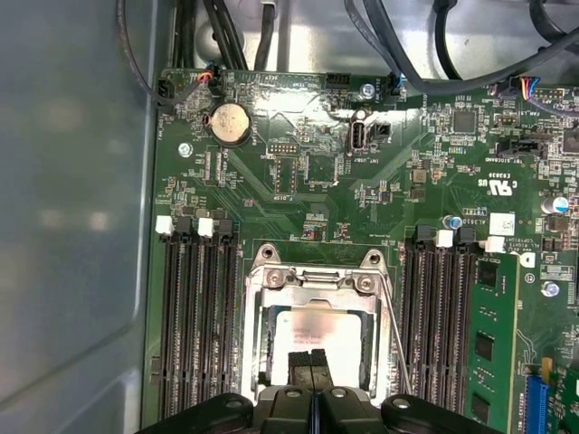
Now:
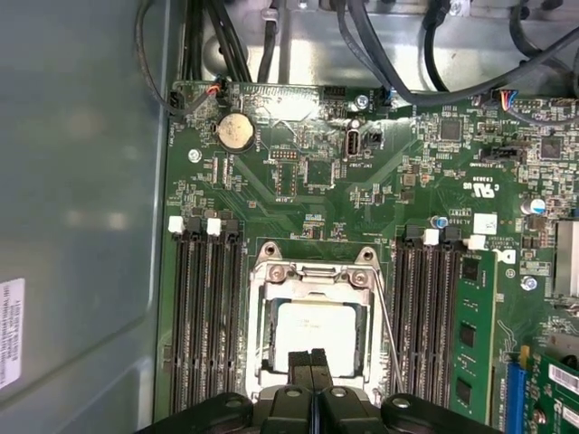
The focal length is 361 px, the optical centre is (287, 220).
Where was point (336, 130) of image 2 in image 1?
[340, 122]
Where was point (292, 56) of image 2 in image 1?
[292, 42]
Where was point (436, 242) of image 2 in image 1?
[450, 244]
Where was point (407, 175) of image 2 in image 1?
[417, 171]
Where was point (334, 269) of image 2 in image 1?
[337, 274]
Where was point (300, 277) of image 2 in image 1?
[301, 282]
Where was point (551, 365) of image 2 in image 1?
[578, 380]
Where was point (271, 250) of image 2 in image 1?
[269, 252]
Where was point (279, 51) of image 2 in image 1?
[277, 37]
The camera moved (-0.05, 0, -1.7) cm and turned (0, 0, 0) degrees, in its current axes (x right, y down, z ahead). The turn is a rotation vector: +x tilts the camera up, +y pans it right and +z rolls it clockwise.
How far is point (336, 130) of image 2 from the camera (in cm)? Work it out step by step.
Same point in image 1: (340, 122)
Lens distortion: small
Without the rotation = (340, 122) rotated by (0, 0, 0) degrees = (340, 122)
Disparity in y = 122 - 130 = -8 px, too small to triangulate
Estimated depth ≈ 20.6 cm
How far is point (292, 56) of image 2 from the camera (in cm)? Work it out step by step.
Same point in image 1: (292, 42)
Lens distortion: small
Without the rotation = (292, 42) rotated by (0, 0, 0) degrees = (292, 42)
Disparity in y = 42 - 56 = -14 px
Pixels from centre = 42 - 220 = -178 px
Depth = (focal length · move down - pixels from centre · move ahead) / disparity = (361 · 0 - (-178) · (-1.7)) / (-14) = (0 - 302.6) / (-14) = -302.6 / (-14) = 21.6 cm
